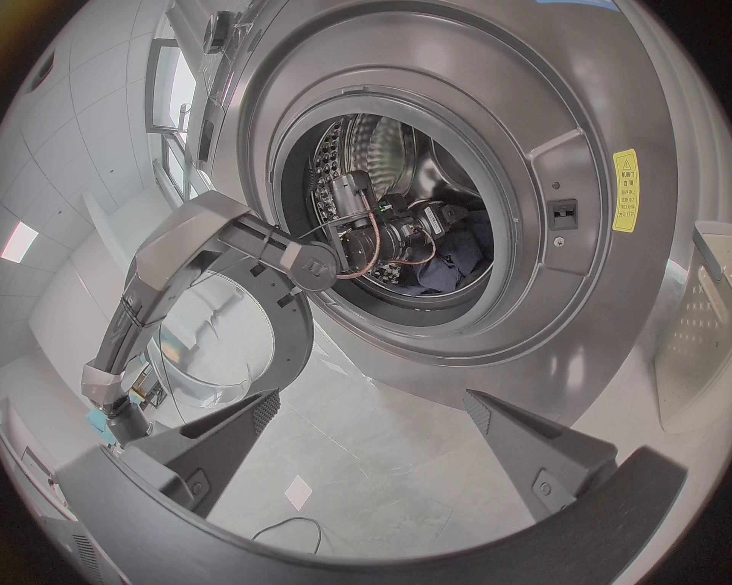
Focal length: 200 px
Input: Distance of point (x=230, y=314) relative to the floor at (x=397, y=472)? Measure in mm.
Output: 516 millimeters.
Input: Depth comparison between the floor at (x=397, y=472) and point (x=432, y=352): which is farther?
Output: The floor at (x=397, y=472).
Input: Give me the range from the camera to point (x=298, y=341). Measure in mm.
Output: 395 millimeters.
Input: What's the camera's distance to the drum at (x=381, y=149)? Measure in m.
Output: 0.401 meters.
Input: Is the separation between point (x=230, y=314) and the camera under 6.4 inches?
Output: Nope.
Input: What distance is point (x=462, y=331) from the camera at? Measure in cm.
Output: 23.7 centimeters.
